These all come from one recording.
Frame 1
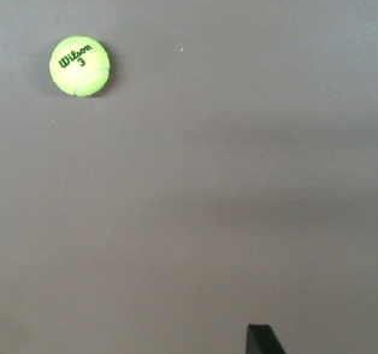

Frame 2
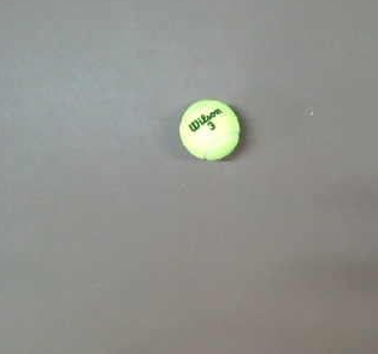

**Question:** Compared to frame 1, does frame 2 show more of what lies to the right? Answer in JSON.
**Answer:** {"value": "no"}

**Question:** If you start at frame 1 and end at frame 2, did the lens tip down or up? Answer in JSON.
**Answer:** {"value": "up"}

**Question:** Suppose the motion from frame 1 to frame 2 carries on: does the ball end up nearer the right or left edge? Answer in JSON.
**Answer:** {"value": "right"}

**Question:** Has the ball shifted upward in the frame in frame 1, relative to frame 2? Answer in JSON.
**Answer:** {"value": "yes"}

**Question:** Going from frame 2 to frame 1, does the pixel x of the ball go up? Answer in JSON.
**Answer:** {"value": "no"}

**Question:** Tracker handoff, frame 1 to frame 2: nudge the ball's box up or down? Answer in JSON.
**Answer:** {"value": "down"}

